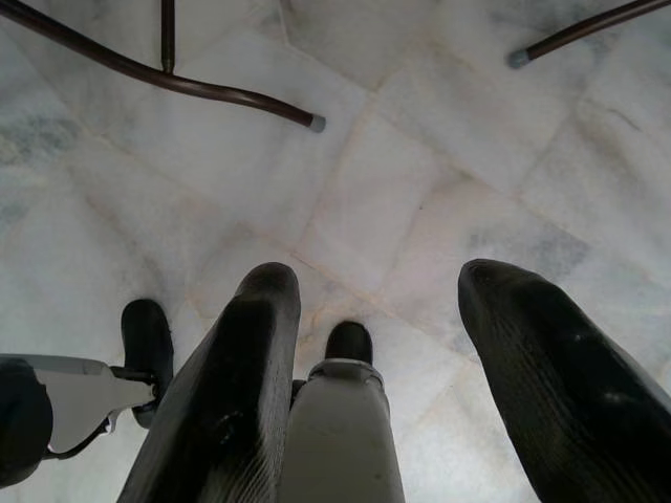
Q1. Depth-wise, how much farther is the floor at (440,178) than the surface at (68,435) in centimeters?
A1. 27.2

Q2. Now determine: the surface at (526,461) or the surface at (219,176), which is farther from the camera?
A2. surface at (219,176)

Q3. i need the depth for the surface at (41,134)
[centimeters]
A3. 70.3

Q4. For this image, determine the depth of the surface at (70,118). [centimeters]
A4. 70.3

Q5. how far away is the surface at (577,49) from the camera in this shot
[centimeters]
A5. 67.8

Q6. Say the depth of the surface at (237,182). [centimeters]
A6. 68.1

